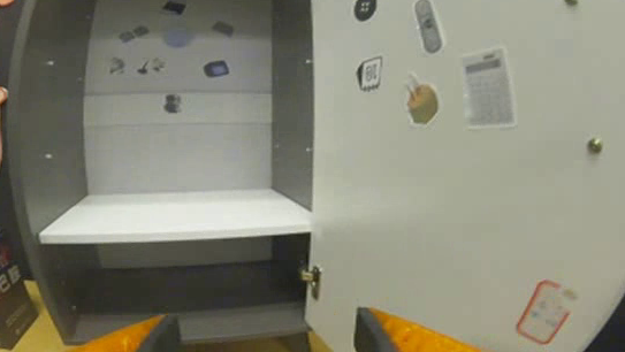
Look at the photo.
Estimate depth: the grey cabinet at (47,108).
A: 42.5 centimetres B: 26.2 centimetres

A

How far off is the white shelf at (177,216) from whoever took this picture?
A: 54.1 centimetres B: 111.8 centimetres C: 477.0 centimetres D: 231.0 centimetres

A

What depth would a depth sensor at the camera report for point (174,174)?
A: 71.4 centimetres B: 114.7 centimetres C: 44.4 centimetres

A

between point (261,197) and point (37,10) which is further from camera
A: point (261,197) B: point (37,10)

A

